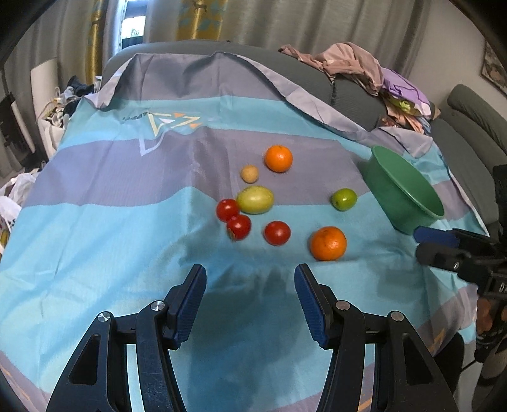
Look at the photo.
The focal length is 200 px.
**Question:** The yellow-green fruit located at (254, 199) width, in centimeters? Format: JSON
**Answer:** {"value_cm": 5}

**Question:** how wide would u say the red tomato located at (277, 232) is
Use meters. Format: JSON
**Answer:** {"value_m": 0.03}

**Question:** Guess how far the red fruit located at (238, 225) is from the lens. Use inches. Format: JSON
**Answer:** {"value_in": 8}

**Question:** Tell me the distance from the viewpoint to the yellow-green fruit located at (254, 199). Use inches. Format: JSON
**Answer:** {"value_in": 9}

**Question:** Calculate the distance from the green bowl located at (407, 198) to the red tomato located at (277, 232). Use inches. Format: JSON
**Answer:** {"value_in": 9}

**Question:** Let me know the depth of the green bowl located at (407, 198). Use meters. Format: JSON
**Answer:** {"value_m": 0.23}

